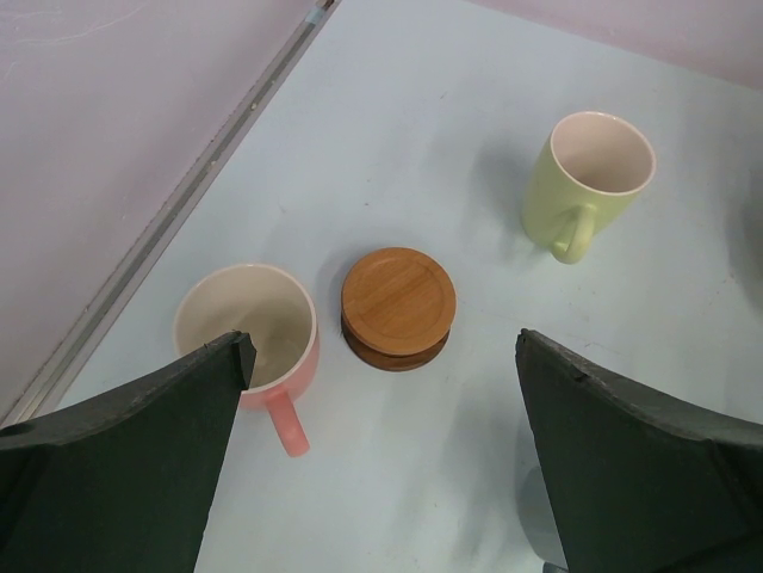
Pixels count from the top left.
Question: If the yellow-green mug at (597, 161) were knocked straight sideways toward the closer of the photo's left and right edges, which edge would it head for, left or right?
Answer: right

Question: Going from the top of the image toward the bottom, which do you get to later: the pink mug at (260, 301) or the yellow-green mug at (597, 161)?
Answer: the pink mug

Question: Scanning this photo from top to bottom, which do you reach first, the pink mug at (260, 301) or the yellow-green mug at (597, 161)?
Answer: the yellow-green mug

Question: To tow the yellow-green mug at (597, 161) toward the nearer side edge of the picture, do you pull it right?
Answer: yes

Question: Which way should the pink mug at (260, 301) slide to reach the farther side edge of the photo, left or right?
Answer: right

